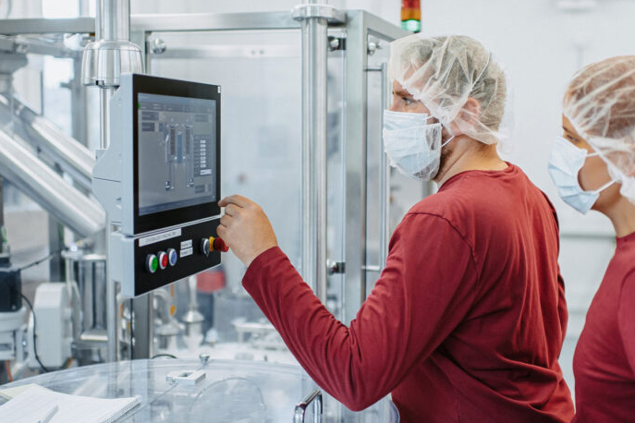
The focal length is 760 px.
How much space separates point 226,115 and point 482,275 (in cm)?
195

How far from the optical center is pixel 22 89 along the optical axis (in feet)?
7.73

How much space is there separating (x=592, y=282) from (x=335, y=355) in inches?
161

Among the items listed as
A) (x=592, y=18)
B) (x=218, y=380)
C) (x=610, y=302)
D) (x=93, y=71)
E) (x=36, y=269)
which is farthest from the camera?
(x=592, y=18)

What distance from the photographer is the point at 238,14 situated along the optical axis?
1.74m

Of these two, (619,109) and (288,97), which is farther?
(288,97)

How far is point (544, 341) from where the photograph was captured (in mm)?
1217

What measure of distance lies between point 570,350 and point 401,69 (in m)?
3.73

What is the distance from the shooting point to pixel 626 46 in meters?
4.59

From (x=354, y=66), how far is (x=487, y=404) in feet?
2.48

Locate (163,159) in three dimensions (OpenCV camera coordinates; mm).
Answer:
(-220, -75, 1111)

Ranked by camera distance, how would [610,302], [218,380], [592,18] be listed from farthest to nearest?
[592,18]
[218,380]
[610,302]

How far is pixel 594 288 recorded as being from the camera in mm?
4764

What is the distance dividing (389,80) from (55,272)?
135cm

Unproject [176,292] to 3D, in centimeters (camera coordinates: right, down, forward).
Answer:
(-48, 28, 266)

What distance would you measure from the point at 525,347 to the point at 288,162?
2.03m

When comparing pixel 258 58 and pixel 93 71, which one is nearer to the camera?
pixel 93 71

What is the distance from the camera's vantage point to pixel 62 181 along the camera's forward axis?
2.10 meters

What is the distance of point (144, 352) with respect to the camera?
1.95 m

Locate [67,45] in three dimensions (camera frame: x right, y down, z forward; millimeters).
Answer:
(-628, -418, 1973)

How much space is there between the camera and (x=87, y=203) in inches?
82.1

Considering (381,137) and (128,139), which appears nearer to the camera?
(128,139)

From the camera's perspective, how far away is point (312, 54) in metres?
1.43
